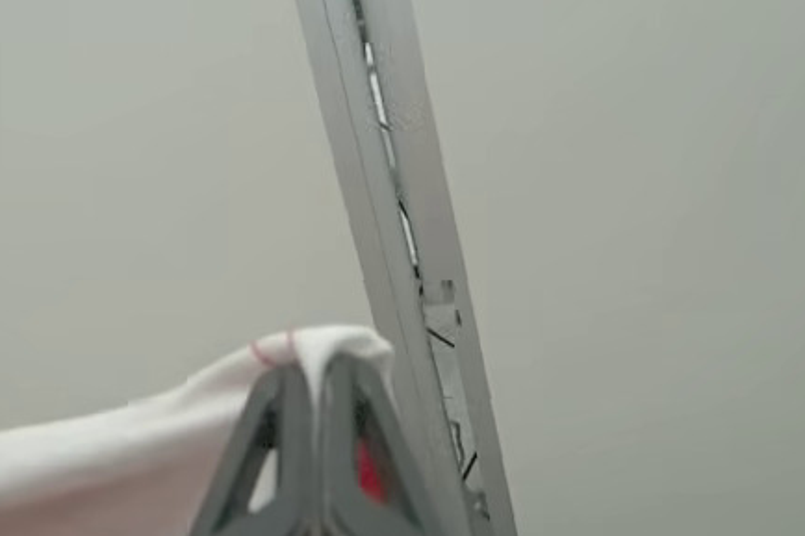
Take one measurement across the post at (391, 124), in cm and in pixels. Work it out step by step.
Real size ≈ 6.7 cm
Edges: (330, 139), (432, 115)
Apparent size = √((432 - 330)² + (139 - 115)²) = 105 px
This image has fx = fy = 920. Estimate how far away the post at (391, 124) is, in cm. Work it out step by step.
Depth = focal length × real size / apparent size = 920 × 6.7 / 105 = 58.7 cm
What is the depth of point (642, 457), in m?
0.599
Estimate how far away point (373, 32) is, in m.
0.571
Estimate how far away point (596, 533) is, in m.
0.622
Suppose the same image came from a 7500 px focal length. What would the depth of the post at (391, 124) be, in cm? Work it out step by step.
Depth = focal length × real size / apparent size = 7500 × 6.7 / 105 = 478.6 cm
